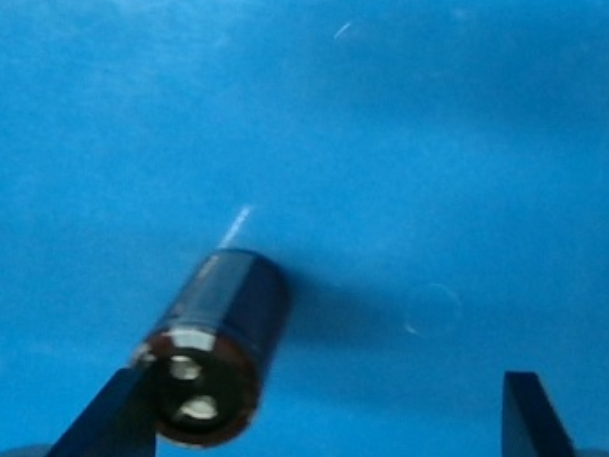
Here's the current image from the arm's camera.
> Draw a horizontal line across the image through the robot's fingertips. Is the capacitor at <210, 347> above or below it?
above
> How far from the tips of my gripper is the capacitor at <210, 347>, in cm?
4 cm
